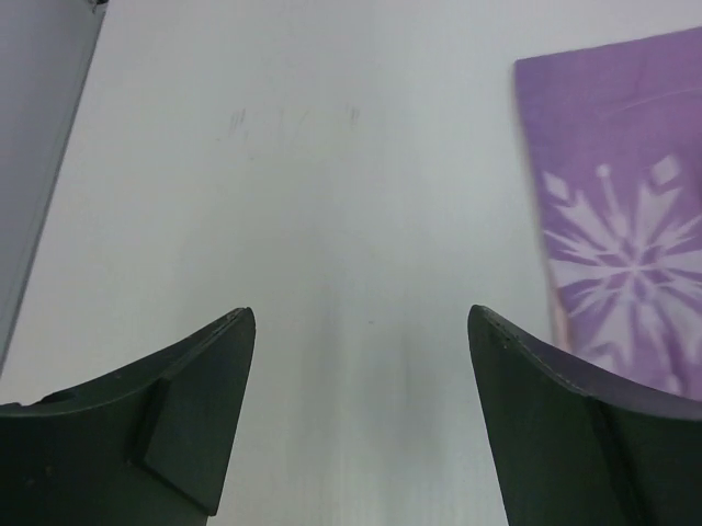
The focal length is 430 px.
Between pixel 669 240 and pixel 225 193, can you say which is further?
pixel 225 193

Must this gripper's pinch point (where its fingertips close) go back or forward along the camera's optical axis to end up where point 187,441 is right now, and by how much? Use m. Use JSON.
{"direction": "back", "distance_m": 0.055}

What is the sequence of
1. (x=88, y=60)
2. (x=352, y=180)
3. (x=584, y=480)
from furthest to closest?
(x=88, y=60)
(x=352, y=180)
(x=584, y=480)

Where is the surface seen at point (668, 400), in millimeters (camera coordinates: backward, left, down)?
(-71, -52, 23)

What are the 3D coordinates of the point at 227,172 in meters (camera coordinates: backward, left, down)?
(-0.307, 0.093, -0.066)

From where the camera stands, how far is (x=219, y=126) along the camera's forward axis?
325mm

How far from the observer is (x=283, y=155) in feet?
0.979

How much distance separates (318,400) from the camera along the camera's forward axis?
0.235 m

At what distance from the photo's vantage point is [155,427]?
80 mm

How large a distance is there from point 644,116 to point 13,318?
449 mm

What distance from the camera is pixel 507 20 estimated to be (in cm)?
28.7

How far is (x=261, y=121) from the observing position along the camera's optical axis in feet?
1.033

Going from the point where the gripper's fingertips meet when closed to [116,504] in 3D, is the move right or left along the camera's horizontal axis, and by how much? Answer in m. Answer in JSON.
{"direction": "left", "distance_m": 0.041}

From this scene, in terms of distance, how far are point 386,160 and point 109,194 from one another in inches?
8.68

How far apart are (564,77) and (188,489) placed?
28.6 cm

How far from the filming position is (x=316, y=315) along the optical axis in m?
0.252

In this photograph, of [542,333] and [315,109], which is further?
[315,109]

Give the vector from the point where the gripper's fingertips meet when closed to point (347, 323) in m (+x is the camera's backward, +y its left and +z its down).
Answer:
(-0.096, 0.006, 0.015)

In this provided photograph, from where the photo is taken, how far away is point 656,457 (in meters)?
0.054

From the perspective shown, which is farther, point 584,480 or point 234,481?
point 234,481

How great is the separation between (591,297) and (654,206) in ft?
0.198

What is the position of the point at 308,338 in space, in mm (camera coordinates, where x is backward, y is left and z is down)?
(-249, 28, 43)

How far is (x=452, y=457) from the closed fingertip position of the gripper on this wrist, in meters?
0.106

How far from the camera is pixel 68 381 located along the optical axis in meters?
0.283

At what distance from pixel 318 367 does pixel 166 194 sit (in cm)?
17.9

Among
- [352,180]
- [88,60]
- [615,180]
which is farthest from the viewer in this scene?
[88,60]

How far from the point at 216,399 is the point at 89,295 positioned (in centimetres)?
24.5
